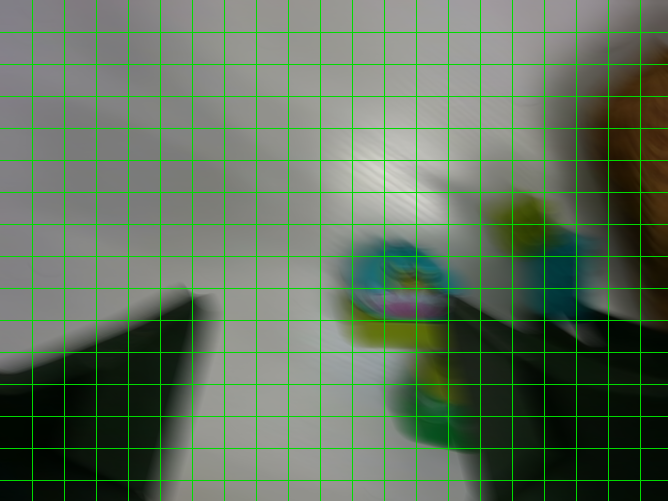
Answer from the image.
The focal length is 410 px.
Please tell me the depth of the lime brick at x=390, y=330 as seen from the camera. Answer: About 0.269 metres.
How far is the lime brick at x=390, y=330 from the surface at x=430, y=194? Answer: About 0.094 metres.
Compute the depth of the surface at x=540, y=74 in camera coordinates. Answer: About 0.258 metres.
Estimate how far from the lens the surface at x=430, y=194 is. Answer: About 0.275 metres.
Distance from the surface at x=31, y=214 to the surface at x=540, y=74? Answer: About 0.331 metres.
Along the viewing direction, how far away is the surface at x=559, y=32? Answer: About 0.252 metres.
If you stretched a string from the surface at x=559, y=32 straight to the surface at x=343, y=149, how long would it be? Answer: About 0.152 metres.
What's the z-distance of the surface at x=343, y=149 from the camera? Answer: About 0.259 metres.
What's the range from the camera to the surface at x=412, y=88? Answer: About 0.253 metres.
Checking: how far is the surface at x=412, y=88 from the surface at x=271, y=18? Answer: About 0.092 metres.
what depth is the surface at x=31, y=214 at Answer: About 0.250 metres.
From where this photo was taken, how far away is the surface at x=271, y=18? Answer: About 0.233 metres.
